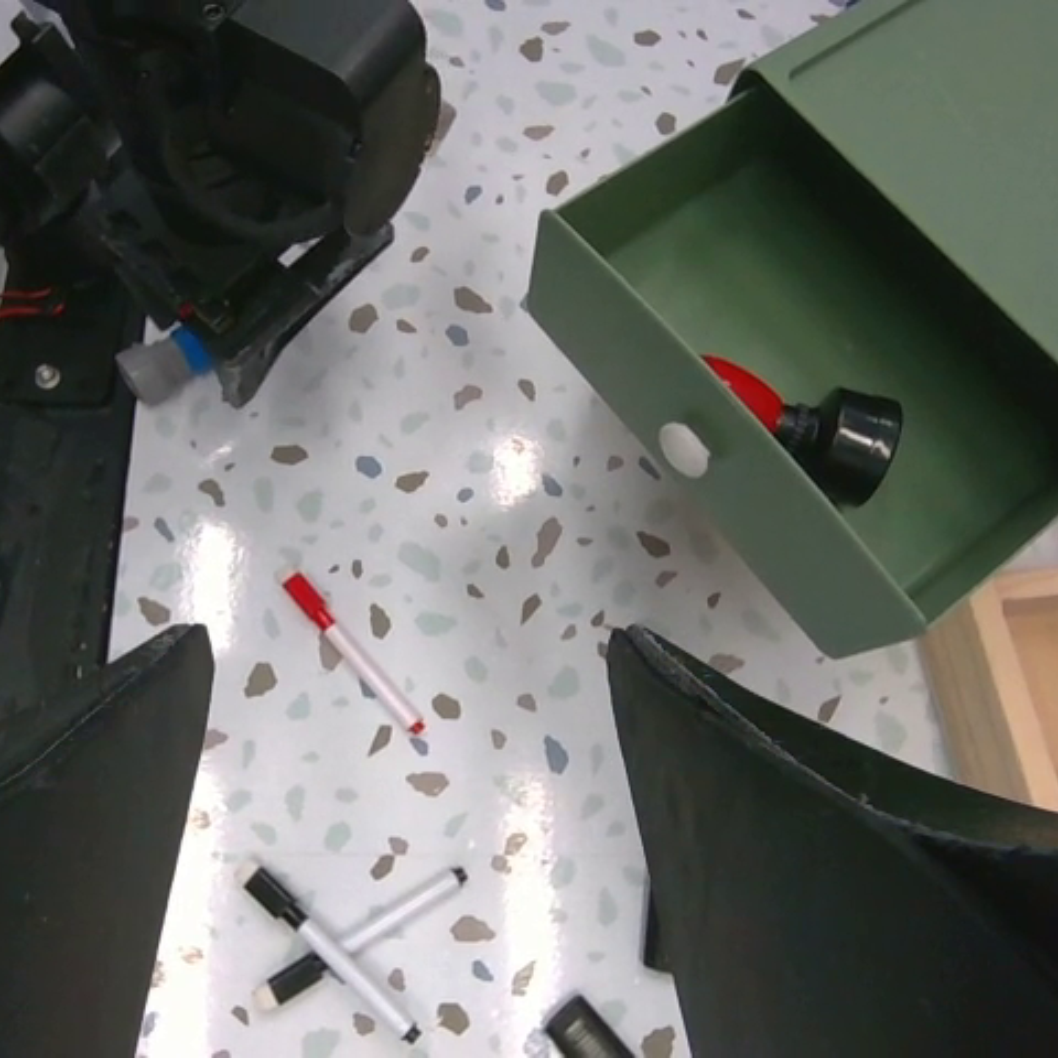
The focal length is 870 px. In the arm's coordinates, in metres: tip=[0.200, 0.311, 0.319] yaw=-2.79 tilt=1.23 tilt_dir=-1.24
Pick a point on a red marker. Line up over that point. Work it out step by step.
Red marker: pixel (316, 607)
Going straight down, the gripper lands at: (389, 789)
Gap right in the picture ≈ -0.039 m
Gap up in the picture ≈ 0.091 m
Picture right, in the arm's axes = (cos(yaw), sin(yaw)) = (cos(-2.79), sin(-2.79)) = (-0.939, -0.344)
Picture up, in the arm's axes = (-sin(yaw), cos(yaw)) = (0.344, -0.939)
Move = gap right × picture right + gap up × picture up = -0.039 × (-0.939, -0.344) + 0.091 × (0.344, -0.939) = (0.068, -0.072) m
Target = tip + move = (0.200, 0.311) + (0.068, -0.072) = (0.268, 0.239) m
Length of the move = √(0.068² + (-0.072)²) = 0.099 m
Already lined up (within 0.02 m)? 0.099 ≥ 0.02, so no
